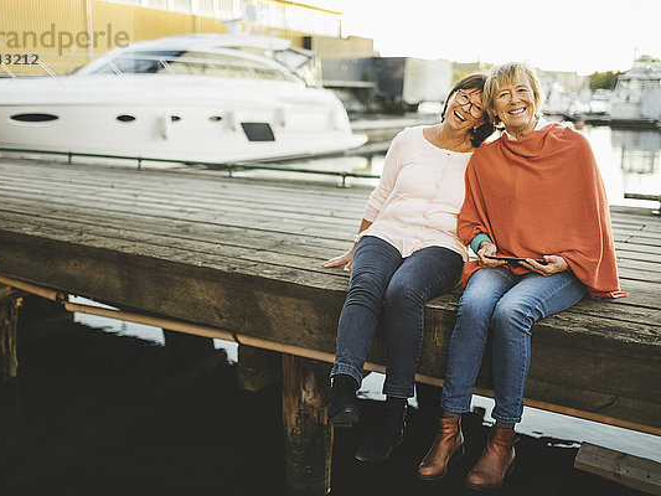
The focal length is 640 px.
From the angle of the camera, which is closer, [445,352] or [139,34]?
[445,352]

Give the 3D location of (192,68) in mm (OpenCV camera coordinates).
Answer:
(-2638, -3433, 12305)

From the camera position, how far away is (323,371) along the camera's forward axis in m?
3.01

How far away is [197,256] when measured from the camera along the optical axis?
3166 mm

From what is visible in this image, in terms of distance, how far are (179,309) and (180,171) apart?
3.95 m

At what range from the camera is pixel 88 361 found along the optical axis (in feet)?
17.2

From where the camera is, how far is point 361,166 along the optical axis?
16924 millimetres

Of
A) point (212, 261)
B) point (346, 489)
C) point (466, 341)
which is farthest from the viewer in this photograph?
point (346, 489)

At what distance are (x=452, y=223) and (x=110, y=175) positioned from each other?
487cm

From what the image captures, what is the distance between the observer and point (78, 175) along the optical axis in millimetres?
6513

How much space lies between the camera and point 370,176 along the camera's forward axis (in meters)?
5.39

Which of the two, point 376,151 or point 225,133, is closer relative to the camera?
point 225,133

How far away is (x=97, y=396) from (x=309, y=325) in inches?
106

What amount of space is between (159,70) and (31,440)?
29.0 ft

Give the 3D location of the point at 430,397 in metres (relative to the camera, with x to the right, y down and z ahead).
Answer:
(0.74, 1.10, 4.74)

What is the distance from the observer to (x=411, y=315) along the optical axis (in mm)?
2308

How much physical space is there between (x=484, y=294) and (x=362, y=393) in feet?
9.18

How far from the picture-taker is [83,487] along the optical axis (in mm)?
3732

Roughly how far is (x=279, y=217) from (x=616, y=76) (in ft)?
105

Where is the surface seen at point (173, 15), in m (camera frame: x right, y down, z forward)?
(-6.41, -9.47, 26.14)

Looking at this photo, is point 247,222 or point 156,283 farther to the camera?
point 247,222

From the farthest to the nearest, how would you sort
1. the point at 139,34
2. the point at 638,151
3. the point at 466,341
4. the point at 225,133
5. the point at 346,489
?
the point at 139,34
the point at 638,151
the point at 225,133
the point at 346,489
the point at 466,341

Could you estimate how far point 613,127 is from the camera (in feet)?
103
